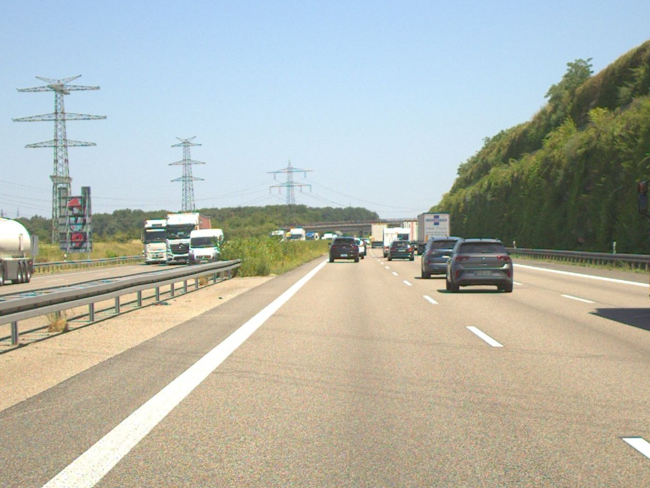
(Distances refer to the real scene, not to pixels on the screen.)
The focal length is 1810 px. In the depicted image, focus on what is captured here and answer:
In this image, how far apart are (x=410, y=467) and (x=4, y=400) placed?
6083mm

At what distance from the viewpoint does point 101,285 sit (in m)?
33.6

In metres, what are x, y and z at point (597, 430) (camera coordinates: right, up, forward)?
(2.18, -1.48, 14.42)

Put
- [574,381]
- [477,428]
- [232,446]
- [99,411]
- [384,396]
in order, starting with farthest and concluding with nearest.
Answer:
[574,381] → [384,396] → [99,411] → [477,428] → [232,446]

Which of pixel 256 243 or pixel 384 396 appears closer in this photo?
pixel 384 396

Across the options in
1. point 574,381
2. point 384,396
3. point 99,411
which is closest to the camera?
point 99,411

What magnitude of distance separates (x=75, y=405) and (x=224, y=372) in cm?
428

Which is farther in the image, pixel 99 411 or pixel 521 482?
pixel 99 411

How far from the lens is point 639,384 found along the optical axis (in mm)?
18932

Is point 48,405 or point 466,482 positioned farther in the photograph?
point 48,405

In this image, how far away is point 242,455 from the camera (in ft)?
42.0

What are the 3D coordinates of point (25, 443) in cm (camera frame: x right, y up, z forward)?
(-221, -146, 1339)

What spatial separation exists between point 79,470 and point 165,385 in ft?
23.0

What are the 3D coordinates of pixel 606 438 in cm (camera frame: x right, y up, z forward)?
(214, -147, 1370)

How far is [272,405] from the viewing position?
16.5m

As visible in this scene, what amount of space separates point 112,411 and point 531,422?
3.68 m

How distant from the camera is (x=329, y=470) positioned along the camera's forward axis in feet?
38.8

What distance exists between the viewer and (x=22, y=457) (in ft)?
41.1

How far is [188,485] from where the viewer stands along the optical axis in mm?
11204

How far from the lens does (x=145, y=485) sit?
36.7 feet

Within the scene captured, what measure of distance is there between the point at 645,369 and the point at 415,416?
598cm

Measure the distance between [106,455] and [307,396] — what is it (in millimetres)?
4957

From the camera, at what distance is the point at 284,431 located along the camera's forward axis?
46.8 ft
